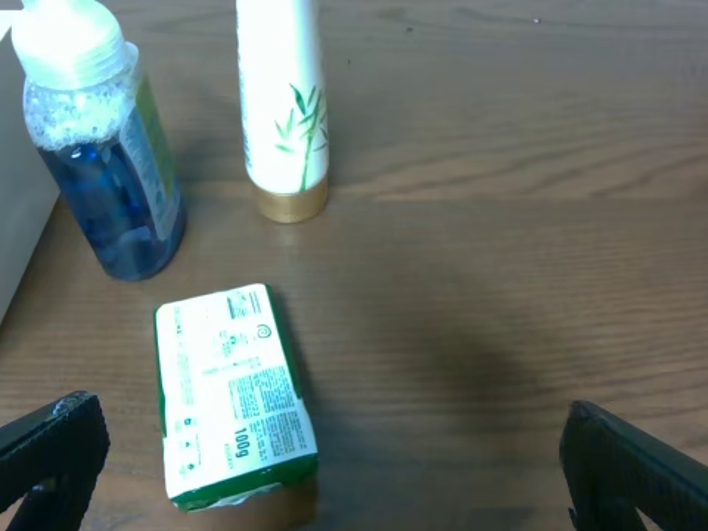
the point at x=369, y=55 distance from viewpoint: 43 cm
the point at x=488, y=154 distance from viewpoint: 34 cm
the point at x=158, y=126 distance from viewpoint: 24 cm
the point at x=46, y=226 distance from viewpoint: 28 cm
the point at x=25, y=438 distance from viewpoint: 8 cm
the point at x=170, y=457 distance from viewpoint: 18 cm
